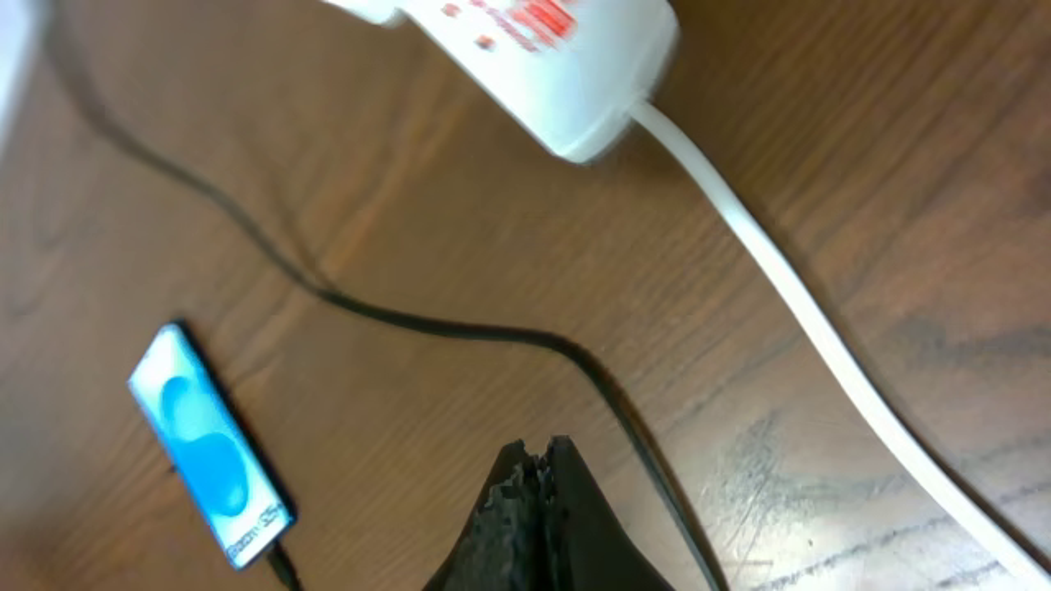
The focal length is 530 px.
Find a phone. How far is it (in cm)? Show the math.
Location: (247, 509)
Edge pixels: (151, 345), (267, 545)
Apparent span = sqrt((267 - 151)^2 + (545 - 345)^2) = 231 px
Physical span: about 15.1 cm
Distance from the camera = focal length * physical span / apparent span = 530 * 15.1 / 231 = 34.6 cm
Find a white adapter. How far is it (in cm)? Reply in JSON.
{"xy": [564, 56], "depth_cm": 19.1}
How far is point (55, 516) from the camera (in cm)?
45.9
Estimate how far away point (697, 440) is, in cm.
20.6
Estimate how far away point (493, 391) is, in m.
0.247
